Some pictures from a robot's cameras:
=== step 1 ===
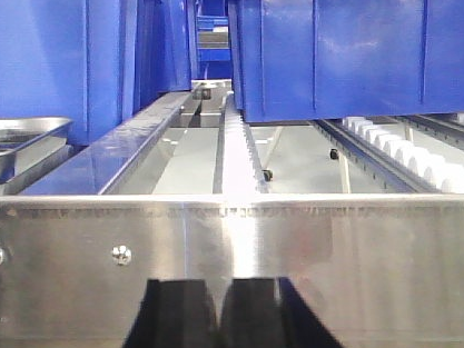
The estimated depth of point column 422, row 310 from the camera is 25.1 centimetres.
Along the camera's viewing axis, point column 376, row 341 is 25.2 centimetres out.
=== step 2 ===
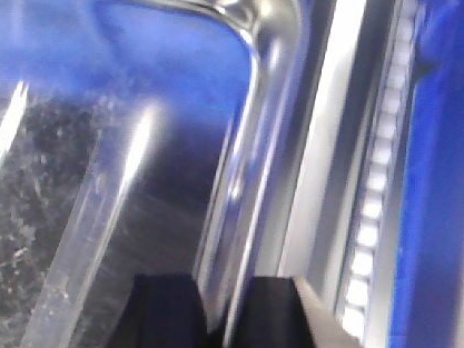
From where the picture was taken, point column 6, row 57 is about 22.8 centimetres away.
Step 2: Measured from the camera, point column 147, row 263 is 21.2 centimetres away.
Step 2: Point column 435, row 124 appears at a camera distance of 24.2 centimetres.
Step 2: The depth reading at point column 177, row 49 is 22.5 centimetres.
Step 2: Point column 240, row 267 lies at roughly 12.7 centimetres from the camera.
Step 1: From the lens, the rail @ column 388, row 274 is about 24.8 centimetres away.
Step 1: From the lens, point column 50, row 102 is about 50.9 centimetres away.
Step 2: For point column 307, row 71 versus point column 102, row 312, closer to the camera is point column 102, row 312.
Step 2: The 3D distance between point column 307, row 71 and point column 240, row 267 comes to 16.5 centimetres.
